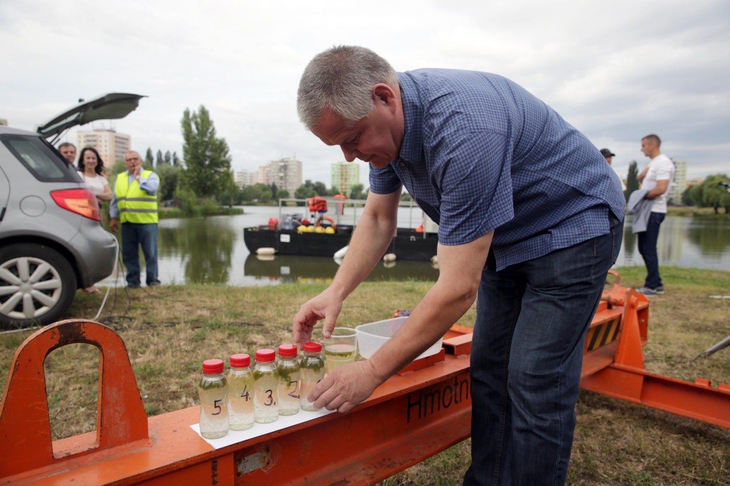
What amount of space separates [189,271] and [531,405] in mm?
11527

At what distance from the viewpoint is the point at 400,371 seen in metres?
1.94

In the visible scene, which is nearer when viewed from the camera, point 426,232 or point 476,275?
point 476,275

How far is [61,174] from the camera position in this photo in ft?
13.8

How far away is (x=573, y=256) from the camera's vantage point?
1.57 m

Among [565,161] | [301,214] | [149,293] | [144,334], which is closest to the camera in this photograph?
[565,161]

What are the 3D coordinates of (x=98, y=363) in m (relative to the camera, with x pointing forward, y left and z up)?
(3.28, 1.79, -0.81)

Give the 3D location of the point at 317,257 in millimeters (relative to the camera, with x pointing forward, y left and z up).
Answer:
(17266, 1657, -514)

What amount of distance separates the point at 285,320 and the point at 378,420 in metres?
2.88

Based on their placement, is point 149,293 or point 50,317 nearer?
point 50,317

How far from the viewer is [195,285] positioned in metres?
6.49

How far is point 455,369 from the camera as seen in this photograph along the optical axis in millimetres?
2051

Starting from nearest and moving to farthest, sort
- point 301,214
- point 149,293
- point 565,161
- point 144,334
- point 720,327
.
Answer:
point 565,161
point 144,334
point 720,327
point 149,293
point 301,214

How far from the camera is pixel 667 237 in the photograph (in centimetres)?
2642

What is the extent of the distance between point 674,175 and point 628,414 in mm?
4688

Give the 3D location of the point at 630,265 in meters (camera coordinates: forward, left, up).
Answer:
(11.62, -6.28, -0.54)

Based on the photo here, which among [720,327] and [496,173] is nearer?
[496,173]

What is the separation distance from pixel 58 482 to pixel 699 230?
3848 cm

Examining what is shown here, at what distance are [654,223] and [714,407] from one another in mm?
4497

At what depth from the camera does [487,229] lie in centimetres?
134

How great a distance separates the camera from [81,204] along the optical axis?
167 inches

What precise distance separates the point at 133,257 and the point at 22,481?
5748mm

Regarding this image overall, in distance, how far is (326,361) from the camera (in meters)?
1.94
